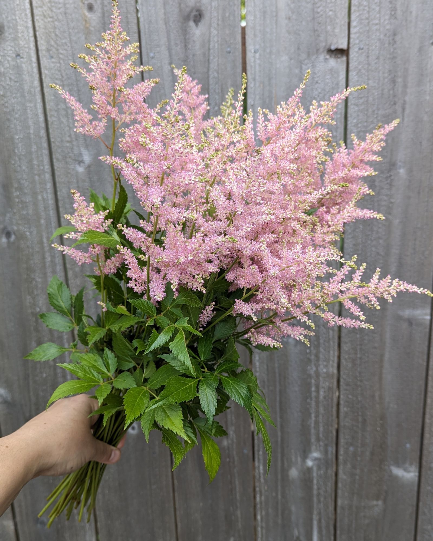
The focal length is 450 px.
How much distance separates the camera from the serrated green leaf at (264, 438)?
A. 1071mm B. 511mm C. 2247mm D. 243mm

B

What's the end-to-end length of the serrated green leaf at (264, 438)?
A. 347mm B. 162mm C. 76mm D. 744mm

C

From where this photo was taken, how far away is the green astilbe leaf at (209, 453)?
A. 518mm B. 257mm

A

